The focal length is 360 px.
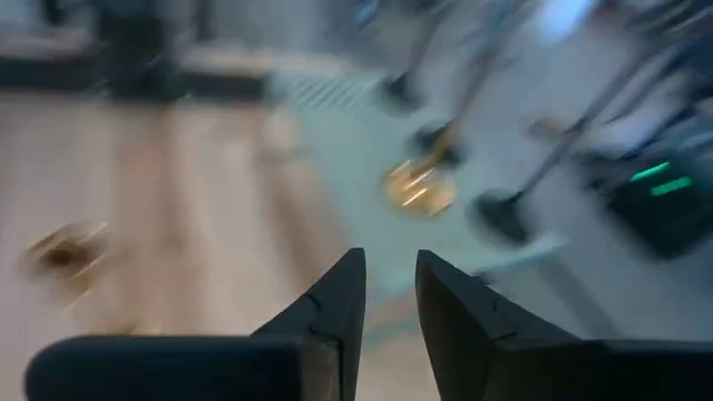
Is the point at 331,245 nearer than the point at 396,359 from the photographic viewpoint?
No

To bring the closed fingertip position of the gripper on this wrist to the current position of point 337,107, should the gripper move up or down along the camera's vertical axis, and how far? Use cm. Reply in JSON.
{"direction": "up", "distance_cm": 12.6}

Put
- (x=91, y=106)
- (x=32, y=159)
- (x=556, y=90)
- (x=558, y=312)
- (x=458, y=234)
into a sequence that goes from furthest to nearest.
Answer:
(x=556, y=90) > (x=558, y=312) > (x=91, y=106) > (x=32, y=159) > (x=458, y=234)

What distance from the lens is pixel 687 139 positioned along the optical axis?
229.1 centimetres

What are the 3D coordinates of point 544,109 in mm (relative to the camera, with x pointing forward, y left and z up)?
(2900, -1509, 749)

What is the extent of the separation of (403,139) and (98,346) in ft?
1.26

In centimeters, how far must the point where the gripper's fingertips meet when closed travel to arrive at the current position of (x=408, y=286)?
16.6

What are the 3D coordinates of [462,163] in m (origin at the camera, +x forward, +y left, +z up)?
(0.404, -0.118, 0.044)

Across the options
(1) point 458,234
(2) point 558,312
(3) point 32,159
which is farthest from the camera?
(2) point 558,312

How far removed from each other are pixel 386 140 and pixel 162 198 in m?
0.27

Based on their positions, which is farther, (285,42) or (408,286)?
(285,42)

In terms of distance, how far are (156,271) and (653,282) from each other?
252.2 centimetres

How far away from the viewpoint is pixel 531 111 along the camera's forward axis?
2.83 meters

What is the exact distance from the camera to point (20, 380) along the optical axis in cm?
26.8

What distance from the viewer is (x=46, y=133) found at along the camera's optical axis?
431 millimetres

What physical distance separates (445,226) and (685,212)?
2.56m

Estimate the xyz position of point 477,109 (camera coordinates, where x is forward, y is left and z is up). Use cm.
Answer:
(264.6, -88.3, 68.1)

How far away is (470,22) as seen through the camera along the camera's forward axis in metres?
3.54

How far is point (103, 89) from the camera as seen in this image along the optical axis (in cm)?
49.0

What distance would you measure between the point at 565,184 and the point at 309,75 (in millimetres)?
2541

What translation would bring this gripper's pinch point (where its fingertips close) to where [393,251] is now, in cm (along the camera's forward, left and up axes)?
(17.5, -1.8, -2.0)

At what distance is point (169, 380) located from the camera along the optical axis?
3.6 centimetres

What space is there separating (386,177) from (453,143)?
0.370ft

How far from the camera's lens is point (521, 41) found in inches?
143.87

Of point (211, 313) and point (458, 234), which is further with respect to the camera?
point (211, 313)

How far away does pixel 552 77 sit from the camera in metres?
3.34

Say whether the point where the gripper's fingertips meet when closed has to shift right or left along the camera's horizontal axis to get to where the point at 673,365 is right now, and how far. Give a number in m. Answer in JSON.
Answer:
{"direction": "right", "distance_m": 0.021}
